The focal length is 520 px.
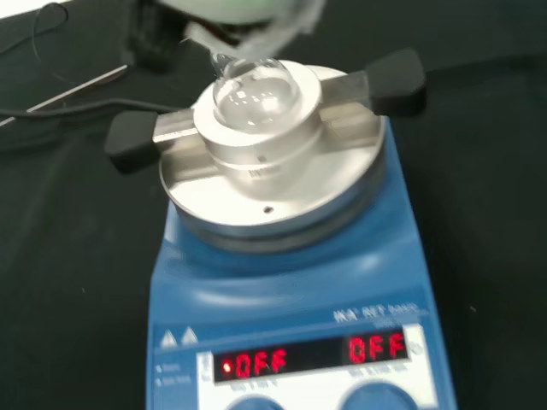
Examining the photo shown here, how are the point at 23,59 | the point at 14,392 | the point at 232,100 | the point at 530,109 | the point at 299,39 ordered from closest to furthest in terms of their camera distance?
1. the point at 232,100
2. the point at 14,392
3. the point at 530,109
4. the point at 299,39
5. the point at 23,59

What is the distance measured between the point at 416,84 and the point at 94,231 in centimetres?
29.0

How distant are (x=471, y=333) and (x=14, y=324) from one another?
32.2 cm

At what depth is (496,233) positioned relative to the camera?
0.350 meters

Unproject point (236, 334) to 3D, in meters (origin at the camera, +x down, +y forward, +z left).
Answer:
(0.073, 0.298, 0.023)

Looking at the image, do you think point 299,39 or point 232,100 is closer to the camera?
point 232,100

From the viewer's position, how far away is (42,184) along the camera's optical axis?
498mm

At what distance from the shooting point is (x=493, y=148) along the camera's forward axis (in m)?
0.399

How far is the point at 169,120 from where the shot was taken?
33.2cm

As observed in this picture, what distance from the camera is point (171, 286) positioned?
1.064 feet

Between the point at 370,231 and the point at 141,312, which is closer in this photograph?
the point at 370,231

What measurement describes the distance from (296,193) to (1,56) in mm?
576

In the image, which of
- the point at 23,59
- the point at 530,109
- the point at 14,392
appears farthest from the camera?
the point at 23,59

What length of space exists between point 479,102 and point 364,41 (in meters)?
0.148

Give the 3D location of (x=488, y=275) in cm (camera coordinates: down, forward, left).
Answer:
(4.4, 33.2, -13.4)

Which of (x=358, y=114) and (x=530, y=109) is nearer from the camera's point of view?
(x=358, y=114)

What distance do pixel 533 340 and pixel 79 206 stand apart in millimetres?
369

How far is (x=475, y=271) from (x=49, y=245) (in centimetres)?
33.4

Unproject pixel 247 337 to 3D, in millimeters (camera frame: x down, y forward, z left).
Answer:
(75, 296, 16)

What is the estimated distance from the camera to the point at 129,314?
0.376 metres

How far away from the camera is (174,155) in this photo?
1.083ft

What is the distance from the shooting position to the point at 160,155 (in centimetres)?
33.0

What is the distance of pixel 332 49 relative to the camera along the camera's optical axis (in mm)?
534
